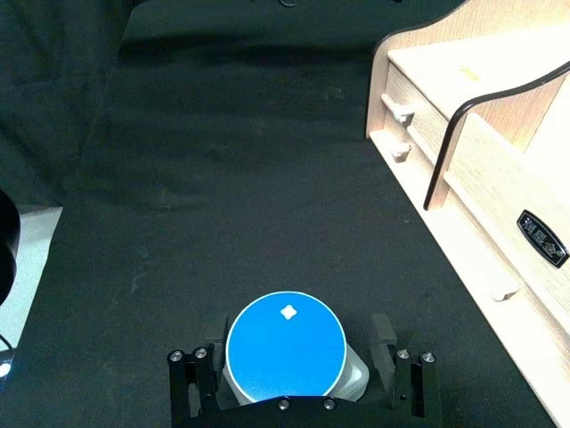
nearer to lens (pixel (158, 57) / the black worktop at (223, 179))	black worktop at (223, 179)
pixel (441, 290) depth (cm)	23
farther of pixel (557, 268) and pixel (421, 207)	pixel (421, 207)
pixel (434, 51) depth estimate (cm)	27
pixel (68, 108) depth estimate (cm)	90
pixel (507, 265) depth (from camera) (cm)	20
pixel (441, 290) to the black worktop at (223, 179) straight line (cm)	20
d(pixel (421, 207), pixel (507, 265)) (cm)	8
